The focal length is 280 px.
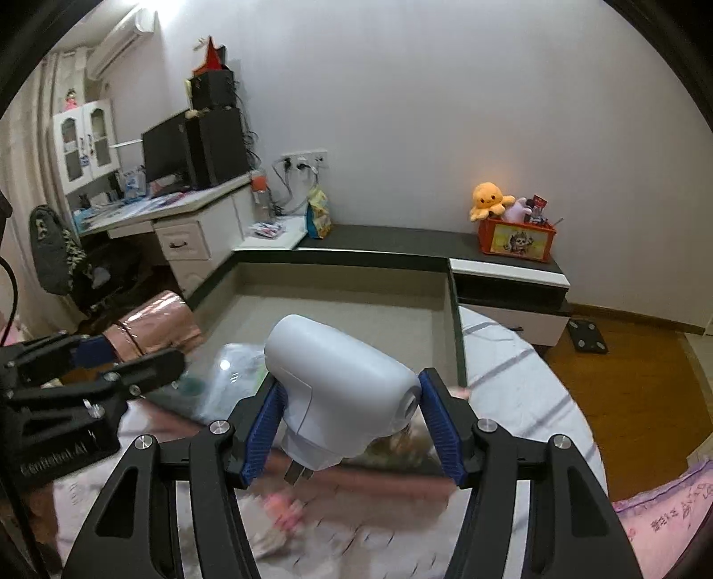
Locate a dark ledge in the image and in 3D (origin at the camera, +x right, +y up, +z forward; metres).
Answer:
(402, 242), at (0.222, 0.270, 1.152)

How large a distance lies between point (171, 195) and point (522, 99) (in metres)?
1.747

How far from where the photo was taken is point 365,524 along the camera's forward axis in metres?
0.138

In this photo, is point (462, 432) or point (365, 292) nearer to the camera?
point (462, 432)

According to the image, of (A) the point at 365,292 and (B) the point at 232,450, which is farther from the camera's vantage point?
(A) the point at 365,292

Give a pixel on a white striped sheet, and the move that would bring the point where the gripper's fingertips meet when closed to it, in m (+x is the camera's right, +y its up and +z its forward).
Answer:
(512,378), offset (0.149, -0.031, 0.088)

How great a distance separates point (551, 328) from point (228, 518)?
127.6 centimetres

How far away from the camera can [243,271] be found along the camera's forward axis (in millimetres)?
347

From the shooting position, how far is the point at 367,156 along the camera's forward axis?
3.638 ft

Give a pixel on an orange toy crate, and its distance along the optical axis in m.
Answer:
(517, 238), 0.949 m

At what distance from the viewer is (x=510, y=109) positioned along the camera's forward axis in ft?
2.605

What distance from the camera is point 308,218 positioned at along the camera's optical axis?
46.08 inches

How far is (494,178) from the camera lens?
3.323 feet

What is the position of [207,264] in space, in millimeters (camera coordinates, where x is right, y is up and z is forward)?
(-596, 168, 1032)

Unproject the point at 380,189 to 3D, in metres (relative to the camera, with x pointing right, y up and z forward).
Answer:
(0.138, 0.538, 1.193)

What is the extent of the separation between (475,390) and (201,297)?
30.1 cm

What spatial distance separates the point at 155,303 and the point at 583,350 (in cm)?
158.6

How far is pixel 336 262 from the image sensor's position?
1.049 feet

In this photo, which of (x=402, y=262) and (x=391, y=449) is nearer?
(x=391, y=449)

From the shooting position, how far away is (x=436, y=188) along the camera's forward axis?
1122 mm

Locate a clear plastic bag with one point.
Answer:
(231, 374)
